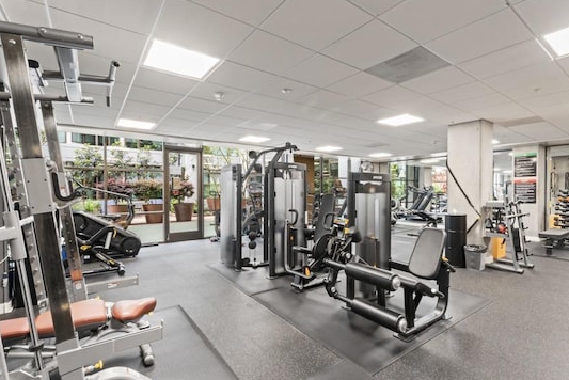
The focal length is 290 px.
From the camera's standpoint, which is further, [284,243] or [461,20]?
[284,243]

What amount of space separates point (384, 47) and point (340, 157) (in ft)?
26.2

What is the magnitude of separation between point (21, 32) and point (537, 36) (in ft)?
12.1

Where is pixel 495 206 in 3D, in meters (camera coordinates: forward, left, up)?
(5.11, -3.84, -0.31)

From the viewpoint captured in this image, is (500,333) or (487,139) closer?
(500,333)

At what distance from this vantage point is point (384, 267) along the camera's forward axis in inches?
143

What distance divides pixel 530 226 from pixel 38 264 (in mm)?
10263

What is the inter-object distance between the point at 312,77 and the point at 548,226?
8.65 m

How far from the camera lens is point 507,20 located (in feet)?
7.43

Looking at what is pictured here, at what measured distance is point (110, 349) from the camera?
1.79 m

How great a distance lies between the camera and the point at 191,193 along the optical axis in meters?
8.04

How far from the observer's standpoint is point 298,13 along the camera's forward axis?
2263 mm

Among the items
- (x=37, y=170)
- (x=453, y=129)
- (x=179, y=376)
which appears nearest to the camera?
(x=37, y=170)

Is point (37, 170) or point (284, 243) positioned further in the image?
point (284, 243)

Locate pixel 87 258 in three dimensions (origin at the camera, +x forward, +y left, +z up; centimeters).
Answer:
(519, 345, -122)

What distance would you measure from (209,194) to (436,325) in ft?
22.5

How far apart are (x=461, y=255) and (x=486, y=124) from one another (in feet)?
8.10

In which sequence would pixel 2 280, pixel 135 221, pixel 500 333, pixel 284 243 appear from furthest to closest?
pixel 135 221 > pixel 284 243 > pixel 2 280 > pixel 500 333

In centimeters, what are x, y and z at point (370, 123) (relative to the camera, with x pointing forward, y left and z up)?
(564, -170, 129)

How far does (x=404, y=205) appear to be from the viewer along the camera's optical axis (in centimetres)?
1324

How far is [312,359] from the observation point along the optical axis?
2.33 m

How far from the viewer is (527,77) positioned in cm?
332

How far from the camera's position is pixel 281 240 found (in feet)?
15.4
